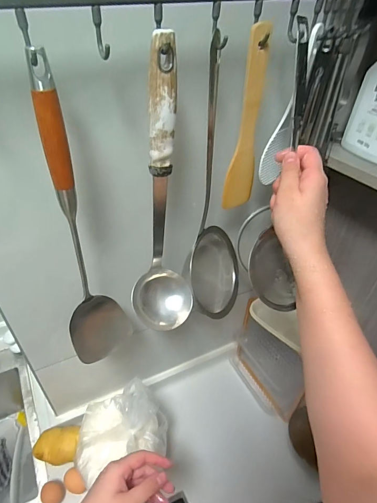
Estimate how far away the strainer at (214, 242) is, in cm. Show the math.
Endpoints: (214, 31), (214, 319)
Real size ~ 42.7 cm
Size in the image = 319 - 31 = 288 px
Focal length ~ 320 px
Depth = focal length * real size / size in the image = 320 * 42.7 / 288 = 47.4 cm
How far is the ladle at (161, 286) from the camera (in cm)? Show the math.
Endpoints: (161, 28), (161, 330)
Real size ~ 37.3 cm
Size in the image = 330 - 28 = 302 px
Depth = focal length * real size / size in the image = 320 * 37.3 / 302 = 39.5 cm
